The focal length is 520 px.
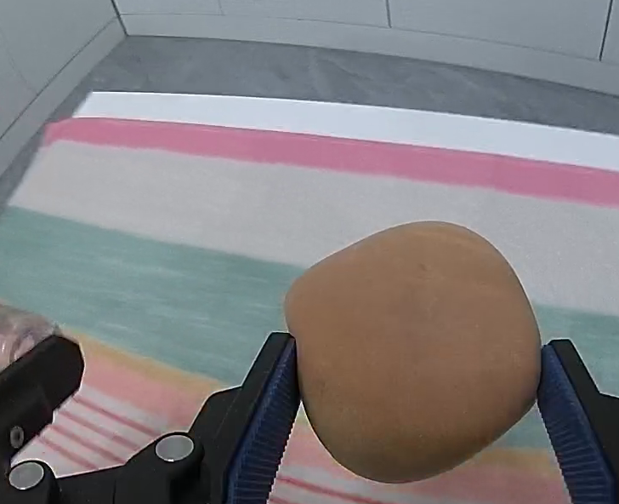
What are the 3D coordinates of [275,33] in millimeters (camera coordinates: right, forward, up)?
(-101, 1253, 548)

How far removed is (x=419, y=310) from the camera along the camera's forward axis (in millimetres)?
110

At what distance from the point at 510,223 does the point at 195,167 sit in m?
0.24

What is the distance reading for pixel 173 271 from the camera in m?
0.35

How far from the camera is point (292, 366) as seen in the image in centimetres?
11.3

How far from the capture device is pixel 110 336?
0.34 m

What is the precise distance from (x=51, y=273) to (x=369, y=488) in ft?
0.93

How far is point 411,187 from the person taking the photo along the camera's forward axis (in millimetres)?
348

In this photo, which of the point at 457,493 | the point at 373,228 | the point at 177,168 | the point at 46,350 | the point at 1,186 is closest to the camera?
the point at 46,350

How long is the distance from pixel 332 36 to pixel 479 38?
0.36 metres

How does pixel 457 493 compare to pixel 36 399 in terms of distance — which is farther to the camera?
pixel 457 493

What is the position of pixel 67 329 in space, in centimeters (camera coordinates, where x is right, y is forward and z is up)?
(-17.6, 34.6, -5.7)

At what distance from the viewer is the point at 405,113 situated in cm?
38.8

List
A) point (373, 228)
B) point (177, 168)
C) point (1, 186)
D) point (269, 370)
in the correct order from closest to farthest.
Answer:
point (269, 370) → point (373, 228) → point (177, 168) → point (1, 186)

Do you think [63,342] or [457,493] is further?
[457,493]

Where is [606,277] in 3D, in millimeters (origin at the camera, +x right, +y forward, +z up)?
(176, 278, -18)

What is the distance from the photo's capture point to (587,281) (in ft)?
0.92

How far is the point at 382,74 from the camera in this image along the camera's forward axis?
44.23 inches

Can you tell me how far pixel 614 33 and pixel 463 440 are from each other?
3.383 ft

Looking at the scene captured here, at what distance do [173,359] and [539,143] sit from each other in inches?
11.39

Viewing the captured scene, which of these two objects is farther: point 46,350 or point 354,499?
point 354,499

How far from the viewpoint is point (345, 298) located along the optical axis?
0.382 feet

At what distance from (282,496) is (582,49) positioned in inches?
39.92
